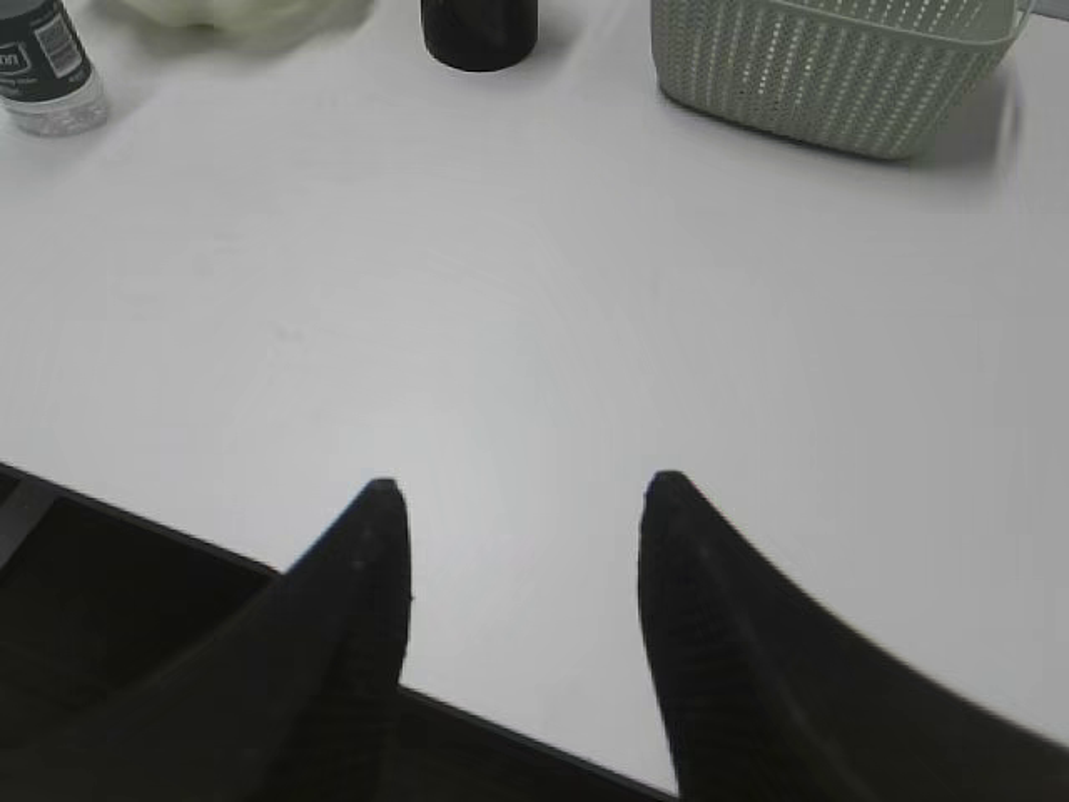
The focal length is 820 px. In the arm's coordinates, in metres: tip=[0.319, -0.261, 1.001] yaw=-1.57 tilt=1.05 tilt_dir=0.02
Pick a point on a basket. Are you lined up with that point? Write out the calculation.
Basket: pixel (859, 76)
Going straight down, the gripper lands at: (547, 786)
Offset right in the picture ≈ 0.174 m
Offset up in the picture ≈ 0.326 m
Picture right, in the arm's axes = (cos(yaw), sin(yaw)) = (cos(-1.57), sin(-1.57)) = (0.001, -1.000)
Picture up, in the arm's axes = (-sin(yaw), cos(yaw)) = (1.000, 0.001)
Move = offset right × picture right + offset up × picture up = 0.174 × (0.001, -1.000) + 0.326 × (1.000, 0.001) = (0.326, -0.174) m
Goal = tip + move = (0.319, -0.261) + (0.326, -0.174) = (0.645, -0.435) m
Length of the move = √(0.326² + (-0.174)²) = 0.370 m
Lined up (within 0.02 m)? 0.370 ≥ 0.02, so no
